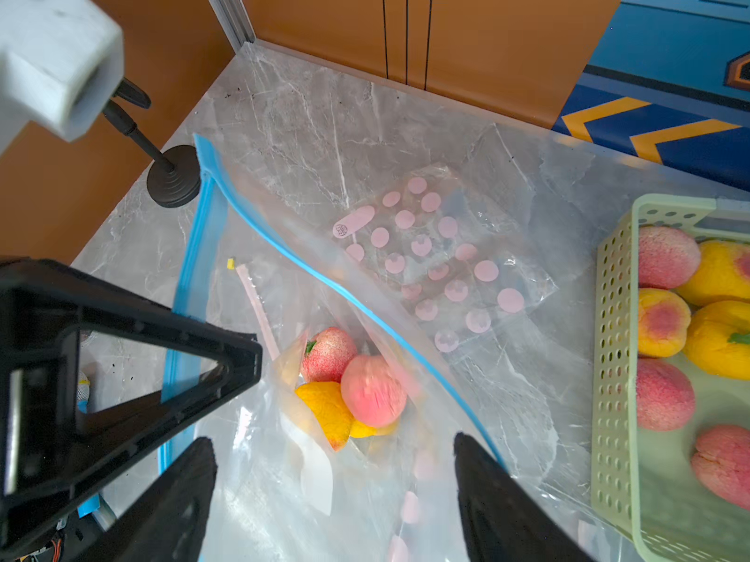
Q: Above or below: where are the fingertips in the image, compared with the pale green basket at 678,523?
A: above
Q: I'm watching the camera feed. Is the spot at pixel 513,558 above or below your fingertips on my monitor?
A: below
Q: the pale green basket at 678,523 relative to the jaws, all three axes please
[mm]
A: right: 313 mm, down: 229 mm and forward: 102 mm
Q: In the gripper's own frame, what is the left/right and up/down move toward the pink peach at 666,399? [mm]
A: right: 282 mm and down: 121 mm
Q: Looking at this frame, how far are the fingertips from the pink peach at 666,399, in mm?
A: about 336 mm
